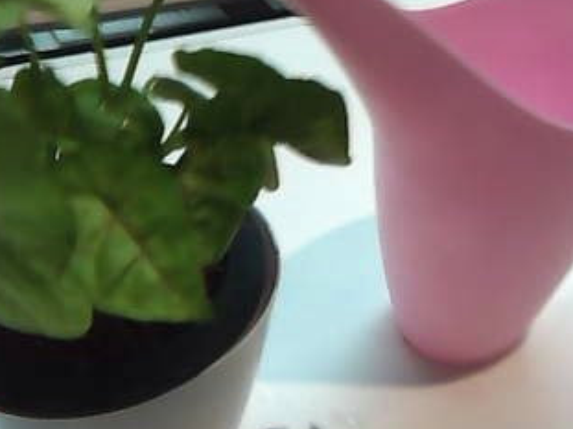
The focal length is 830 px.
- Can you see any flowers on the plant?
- No, only leaves and stems.
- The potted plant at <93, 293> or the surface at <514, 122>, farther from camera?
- The surface at <514, 122> is more distant.
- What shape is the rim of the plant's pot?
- Round
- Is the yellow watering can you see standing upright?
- The watering can is standing upright, but it is pink, not yellow.
